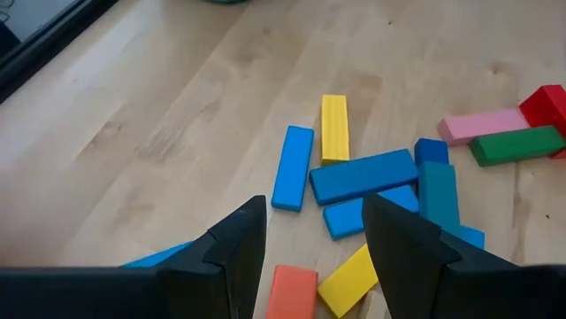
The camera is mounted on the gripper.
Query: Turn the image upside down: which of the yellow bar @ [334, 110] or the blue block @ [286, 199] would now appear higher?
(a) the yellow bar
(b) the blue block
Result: b
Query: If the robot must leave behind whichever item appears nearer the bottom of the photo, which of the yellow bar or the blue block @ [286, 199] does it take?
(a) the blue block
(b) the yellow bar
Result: b
